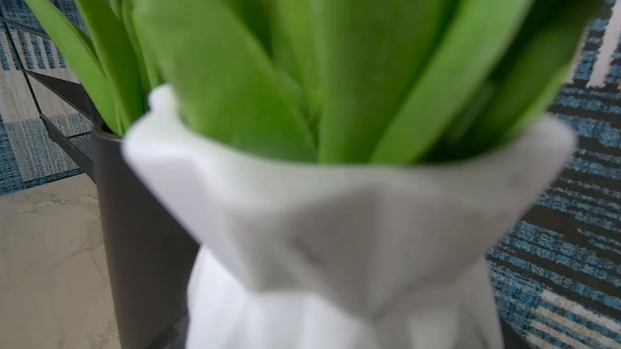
Q1. Need the left-right offset of the black vase near 151,250 wrt the fingertips.
A1. 105 millimeters left

Q2. Along the approach direction, how far must the gripper still advance to reach the black vase near 151,250?
A2. 62 millimeters

